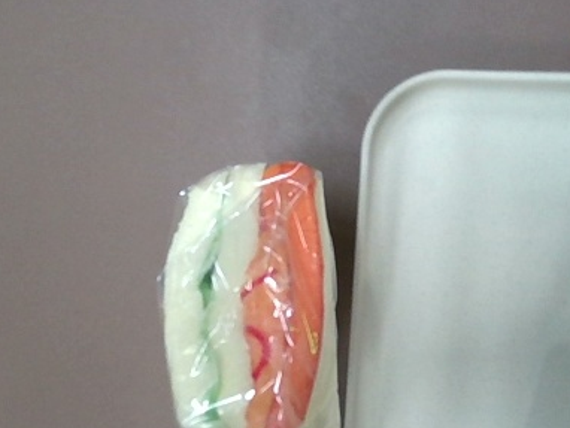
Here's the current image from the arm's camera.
Q: Would the spot at (372,221) be farther from the viewpoint than the sandwich near (246,328)? Reply YES or NO.
A: YES.
Q: Out of the spot at (297,170) and the spot at (548,197), which one is the farther away?
A: spot at (548,197)
Q: Which is further off, the spot at (240,395) or the spot at (421,264)?
A: spot at (421,264)
Q: Estimate the camera's range to the spot at (382,93). [inches] Leave out the unit.
A: 10.3
Q: how far is it the sandwich near (246,328) to the spot at (372,221)
[inches] Leave out the unit.
A: 5.0
